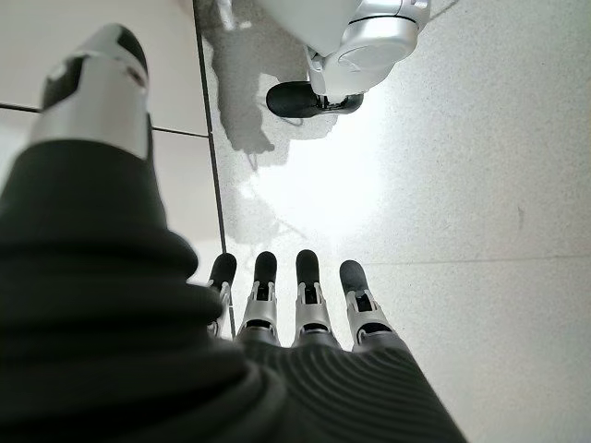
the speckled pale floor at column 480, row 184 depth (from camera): 57.4cm
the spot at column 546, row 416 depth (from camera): 64.3cm
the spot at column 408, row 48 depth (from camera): 27.0cm
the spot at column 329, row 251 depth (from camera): 61.3cm
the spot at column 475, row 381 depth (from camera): 63.7cm
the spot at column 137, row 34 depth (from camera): 32.9cm
